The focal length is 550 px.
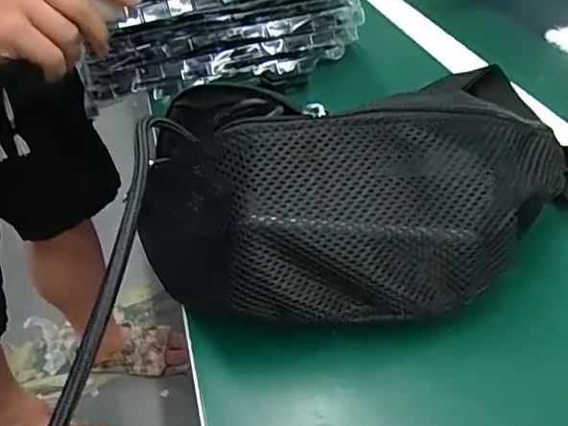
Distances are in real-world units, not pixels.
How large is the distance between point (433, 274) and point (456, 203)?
39mm

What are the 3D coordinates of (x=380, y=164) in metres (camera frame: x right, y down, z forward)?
(0.051, -0.025, 0.293)

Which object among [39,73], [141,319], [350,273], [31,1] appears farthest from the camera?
[141,319]

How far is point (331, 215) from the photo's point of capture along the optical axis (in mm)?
284

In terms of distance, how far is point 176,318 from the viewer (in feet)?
4.037

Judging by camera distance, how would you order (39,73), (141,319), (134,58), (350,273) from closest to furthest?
(350,273)
(134,58)
(39,73)
(141,319)

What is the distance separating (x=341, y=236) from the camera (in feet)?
0.929

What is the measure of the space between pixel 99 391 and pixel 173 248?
2.997ft

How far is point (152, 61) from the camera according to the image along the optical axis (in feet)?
1.772

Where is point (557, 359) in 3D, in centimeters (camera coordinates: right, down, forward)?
(14.7, 7.9, 29.5)

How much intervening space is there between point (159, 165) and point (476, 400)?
230mm

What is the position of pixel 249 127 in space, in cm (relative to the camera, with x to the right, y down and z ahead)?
(-1.8, -4.5, 28.9)

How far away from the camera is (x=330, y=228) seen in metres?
0.283

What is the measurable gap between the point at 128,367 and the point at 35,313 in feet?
0.943

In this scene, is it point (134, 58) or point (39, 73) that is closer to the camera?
point (134, 58)

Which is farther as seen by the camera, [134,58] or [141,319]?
[141,319]

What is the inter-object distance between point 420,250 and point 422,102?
8.8 centimetres

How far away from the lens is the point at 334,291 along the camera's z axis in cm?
29.3

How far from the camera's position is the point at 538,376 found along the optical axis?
288 millimetres

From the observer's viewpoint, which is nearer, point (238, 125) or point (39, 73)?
point (238, 125)

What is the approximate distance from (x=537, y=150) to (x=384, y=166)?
103 millimetres

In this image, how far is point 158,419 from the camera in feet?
3.443

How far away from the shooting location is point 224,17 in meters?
0.540
